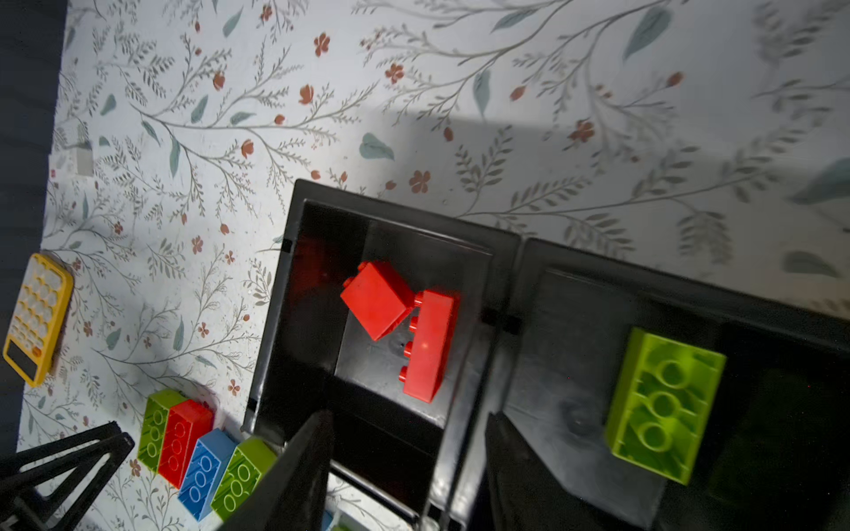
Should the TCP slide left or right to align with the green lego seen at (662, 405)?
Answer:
right
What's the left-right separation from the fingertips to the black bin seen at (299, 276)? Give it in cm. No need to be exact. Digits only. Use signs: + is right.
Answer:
-7
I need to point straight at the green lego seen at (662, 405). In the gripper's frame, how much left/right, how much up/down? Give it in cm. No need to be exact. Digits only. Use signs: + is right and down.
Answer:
13, 4
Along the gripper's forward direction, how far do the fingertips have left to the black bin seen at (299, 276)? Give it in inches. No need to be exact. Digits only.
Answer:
3
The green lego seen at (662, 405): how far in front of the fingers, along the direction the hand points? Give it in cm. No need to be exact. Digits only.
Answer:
5
